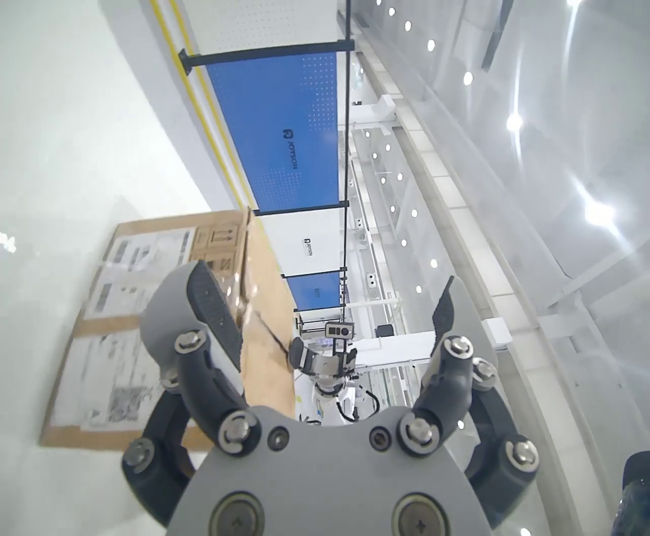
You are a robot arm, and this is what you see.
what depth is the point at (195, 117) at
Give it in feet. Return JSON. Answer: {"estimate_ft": 5.6}
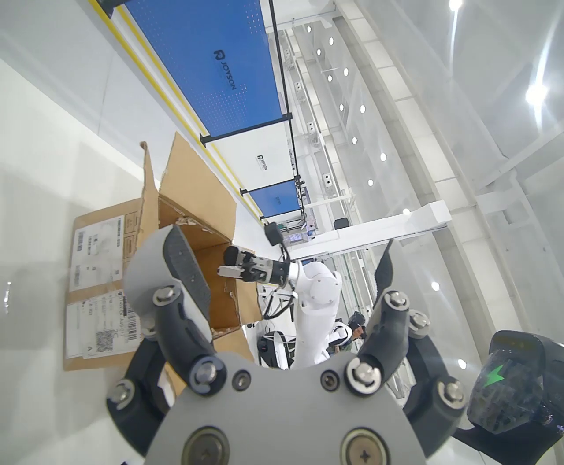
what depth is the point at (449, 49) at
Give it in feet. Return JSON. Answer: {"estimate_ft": 15.4}
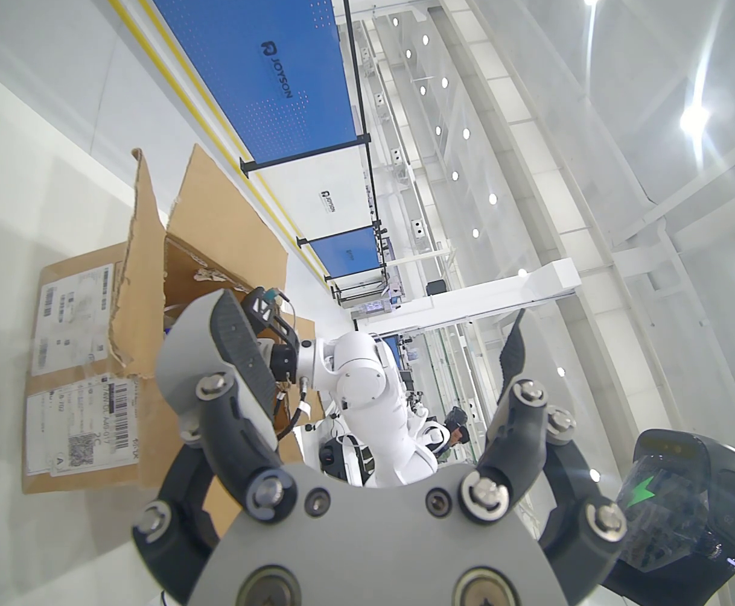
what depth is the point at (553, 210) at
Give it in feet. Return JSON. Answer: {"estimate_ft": 18.9}
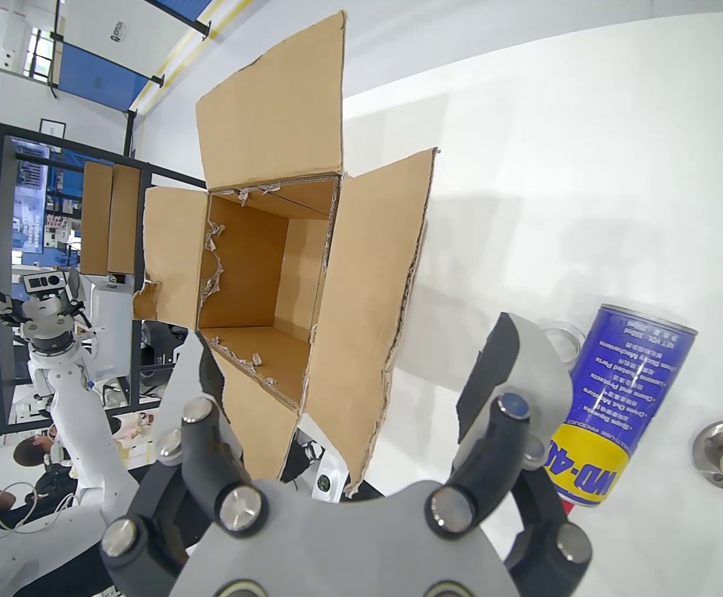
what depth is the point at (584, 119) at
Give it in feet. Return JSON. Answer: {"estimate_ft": 0.9}
